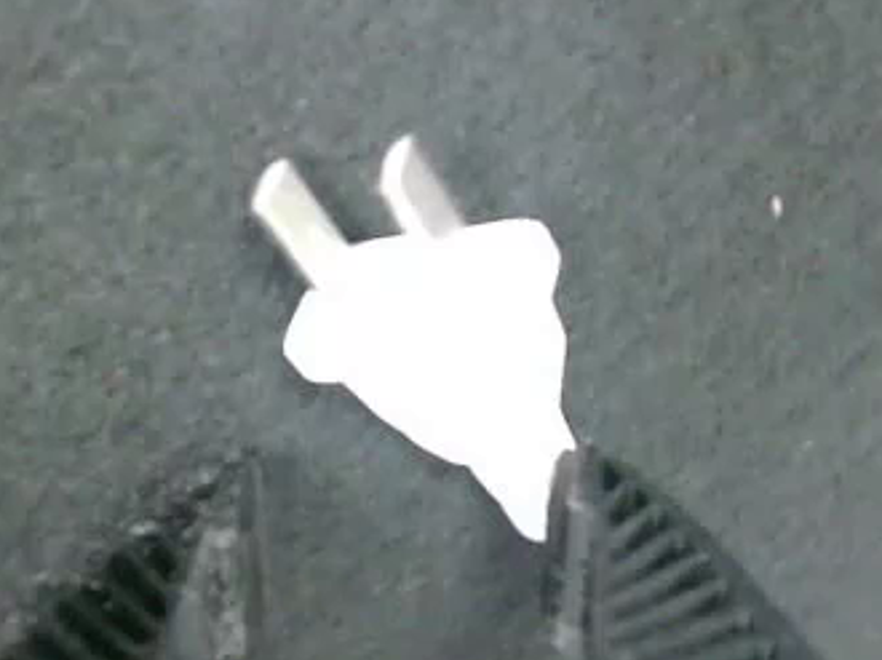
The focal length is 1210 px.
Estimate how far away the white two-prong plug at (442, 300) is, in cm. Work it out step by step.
True size ≈ 2.4 cm
Edge pixels: (366, 406), (500, 220)
Size in pixels = √((500 - 366)² + (406 - 220)²) = 229 px
Depth = focal length × true size / size in pixels = 1210 × 2.4 / 229 = 12.7 cm
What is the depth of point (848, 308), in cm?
14.4
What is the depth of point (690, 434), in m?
0.144
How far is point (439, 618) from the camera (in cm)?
14.4
